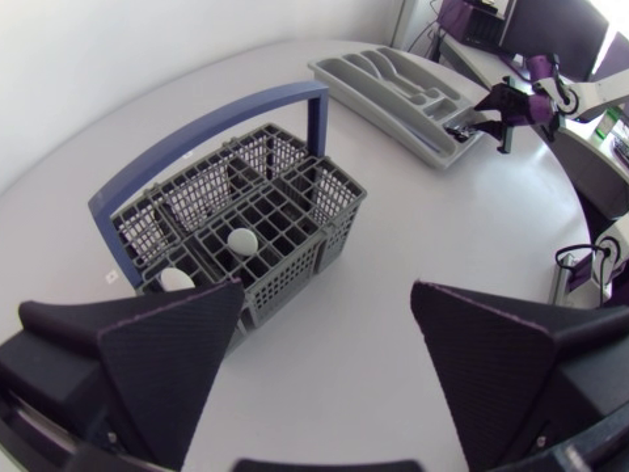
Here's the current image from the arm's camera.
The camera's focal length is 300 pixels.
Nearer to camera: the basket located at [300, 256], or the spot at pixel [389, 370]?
basket located at [300, 256]
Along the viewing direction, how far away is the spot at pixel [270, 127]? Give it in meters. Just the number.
0.326
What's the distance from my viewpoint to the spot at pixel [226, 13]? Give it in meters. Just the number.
0.554
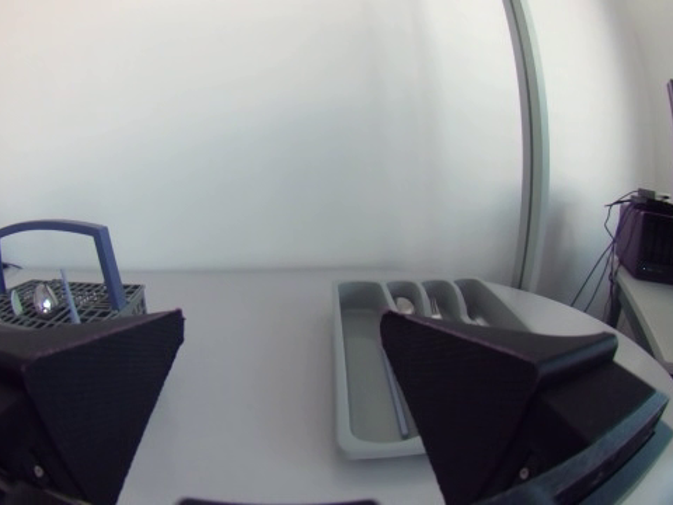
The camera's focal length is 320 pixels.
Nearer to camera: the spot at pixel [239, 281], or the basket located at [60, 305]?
basket located at [60, 305]
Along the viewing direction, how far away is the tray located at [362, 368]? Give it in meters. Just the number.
0.401
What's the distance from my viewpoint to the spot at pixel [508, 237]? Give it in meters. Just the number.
0.898
